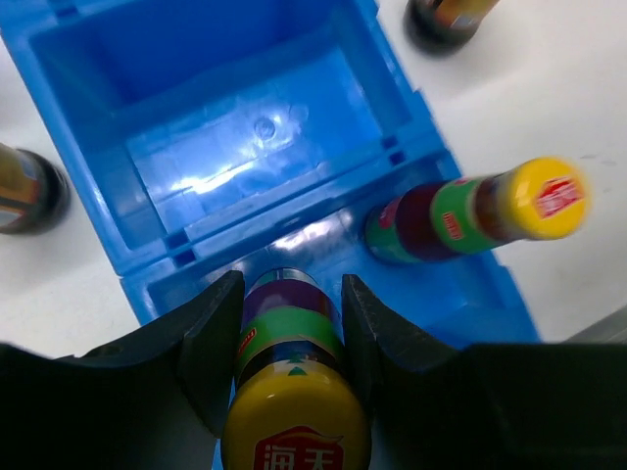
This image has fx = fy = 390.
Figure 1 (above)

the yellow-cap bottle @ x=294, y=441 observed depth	8.4 cm
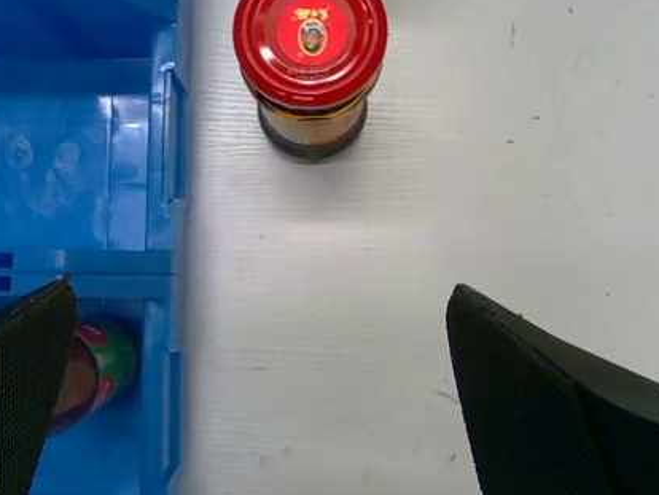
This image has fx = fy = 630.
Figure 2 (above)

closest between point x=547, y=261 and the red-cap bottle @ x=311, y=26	the red-cap bottle @ x=311, y=26
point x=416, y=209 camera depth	39.2 cm
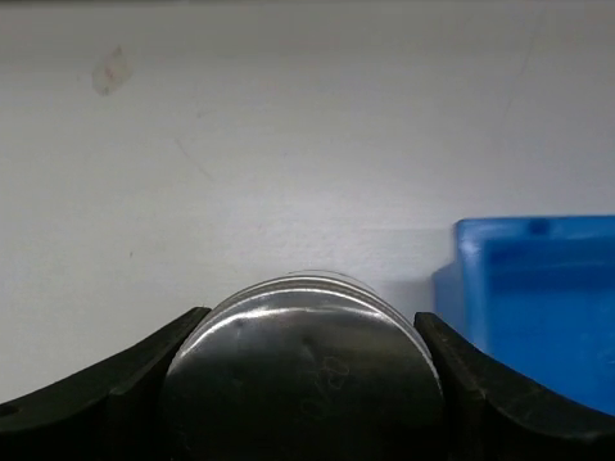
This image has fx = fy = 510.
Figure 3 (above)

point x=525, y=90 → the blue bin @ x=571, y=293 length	14.4 cm
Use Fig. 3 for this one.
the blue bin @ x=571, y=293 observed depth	32.1 cm
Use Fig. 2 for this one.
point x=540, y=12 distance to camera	40.0 cm
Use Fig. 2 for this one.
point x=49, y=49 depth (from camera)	37.3 cm
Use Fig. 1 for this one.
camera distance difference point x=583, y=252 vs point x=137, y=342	27.9 cm
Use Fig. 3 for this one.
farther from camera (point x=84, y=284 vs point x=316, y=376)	point x=84, y=284
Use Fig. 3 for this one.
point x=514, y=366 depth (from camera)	31.3 cm
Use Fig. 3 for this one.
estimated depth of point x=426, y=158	34.2 cm
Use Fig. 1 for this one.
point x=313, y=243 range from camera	32.9 cm
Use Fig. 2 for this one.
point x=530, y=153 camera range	39.5 cm
